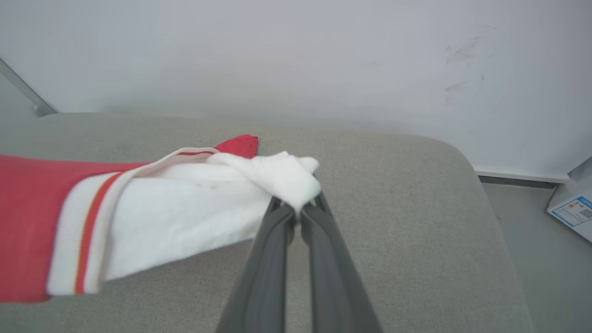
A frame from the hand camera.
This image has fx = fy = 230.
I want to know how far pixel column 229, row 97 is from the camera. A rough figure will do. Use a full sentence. Pixel column 229, row 97 is at a depth of 0.67 metres.
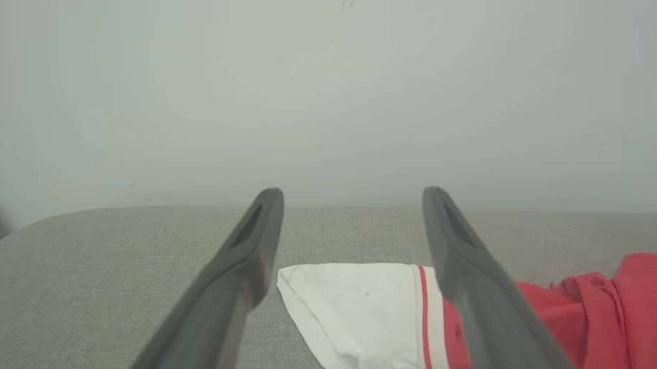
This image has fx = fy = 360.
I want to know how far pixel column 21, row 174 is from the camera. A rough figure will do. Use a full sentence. Pixel column 21, row 174 is at a depth of 0.67 metres.
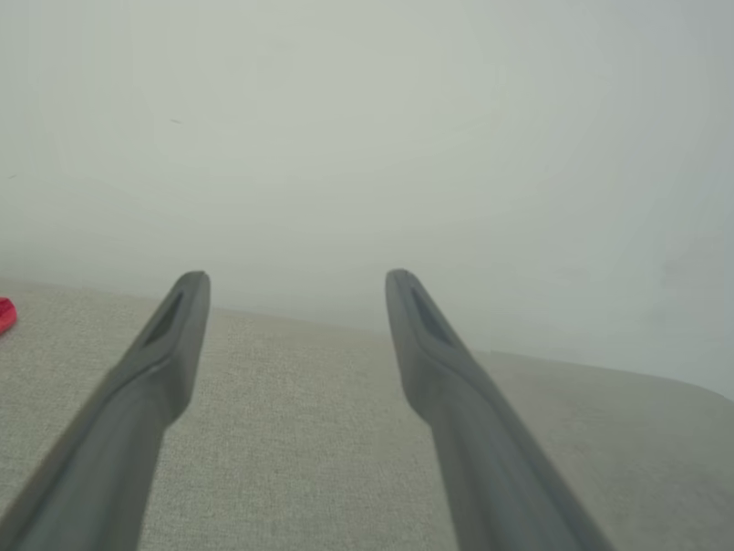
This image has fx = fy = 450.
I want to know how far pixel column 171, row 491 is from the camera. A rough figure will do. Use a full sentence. Pixel column 171, row 491 is at a depth of 0.25 metres.
